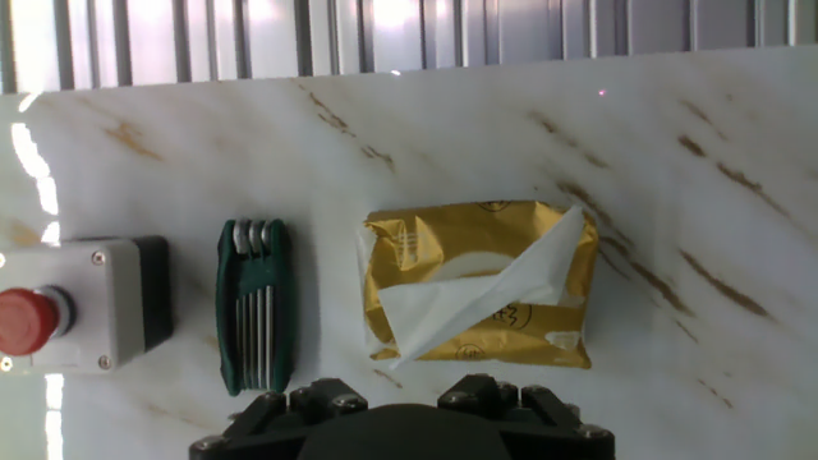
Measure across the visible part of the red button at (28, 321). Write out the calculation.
True size ≈ 3.2 cm
Endpoints: (28, 290), (28, 354)
Size in the image = 354 − 290 = 64 px
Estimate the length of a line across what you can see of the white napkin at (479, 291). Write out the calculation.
True size ≈ 10.1 cm
Endpoints: (392, 329), (574, 251)
Size in the image = √((574 − 392)² + (329 − 251)²) = 198 px
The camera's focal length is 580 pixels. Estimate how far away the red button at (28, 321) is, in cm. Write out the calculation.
Distance from the camera = focal length × true size ÷ size in the image = 580 × 3.2 ÷ 64 = 29.0 cm
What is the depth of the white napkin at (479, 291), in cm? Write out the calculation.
Distance from the camera = focal length × true size ÷ size in the image = 580 × 10.1 ÷ 198 = 29.6 cm
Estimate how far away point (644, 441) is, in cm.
37.2
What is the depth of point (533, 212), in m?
0.33
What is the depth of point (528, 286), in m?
0.28
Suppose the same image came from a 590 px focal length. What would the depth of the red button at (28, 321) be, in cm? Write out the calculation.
Distance from the camera = focal length × true size ÷ size in the image = 590 × 3.2 ÷ 64 = 29.5 cm
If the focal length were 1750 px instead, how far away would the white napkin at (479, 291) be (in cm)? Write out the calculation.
Distance from the camera = focal length × true size ÷ size in the image = 1750 × 10.1 ÷ 198 = 89.3 cm
